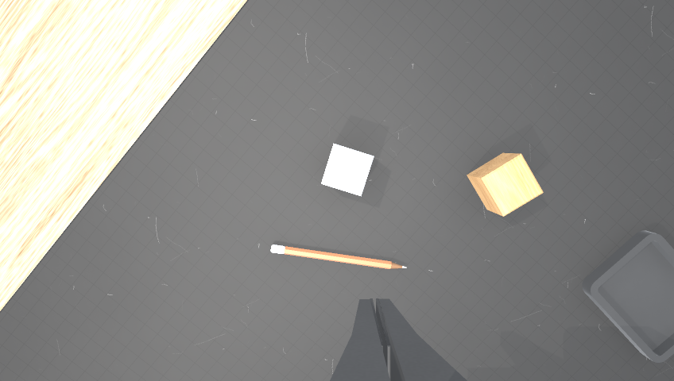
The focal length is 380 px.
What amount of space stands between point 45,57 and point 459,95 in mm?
1147

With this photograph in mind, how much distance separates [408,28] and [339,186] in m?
0.152

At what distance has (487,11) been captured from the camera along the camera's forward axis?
1.086 feet

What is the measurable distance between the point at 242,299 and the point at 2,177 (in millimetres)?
1093

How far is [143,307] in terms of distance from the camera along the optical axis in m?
0.360

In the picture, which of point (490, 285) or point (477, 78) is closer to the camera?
point (477, 78)

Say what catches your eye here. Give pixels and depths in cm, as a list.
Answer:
- tray [638,293]: 35.7 cm
- cube [347,170]: 31.2 cm
- pencil [335,257]: 34.8 cm

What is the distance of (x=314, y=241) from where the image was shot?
13.92 inches

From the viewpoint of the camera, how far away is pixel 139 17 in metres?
1.009

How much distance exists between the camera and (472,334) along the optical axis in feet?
1.196

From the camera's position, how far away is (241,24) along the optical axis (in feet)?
1.087

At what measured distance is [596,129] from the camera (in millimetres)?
343

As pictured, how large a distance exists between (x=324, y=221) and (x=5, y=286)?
3.987 ft

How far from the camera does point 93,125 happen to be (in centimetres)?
104.0

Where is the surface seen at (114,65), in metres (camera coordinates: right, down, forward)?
(-0.595, -0.334, 1.023)

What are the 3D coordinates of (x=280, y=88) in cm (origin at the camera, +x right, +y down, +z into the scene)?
(-5.0, -9.0, 33.8)
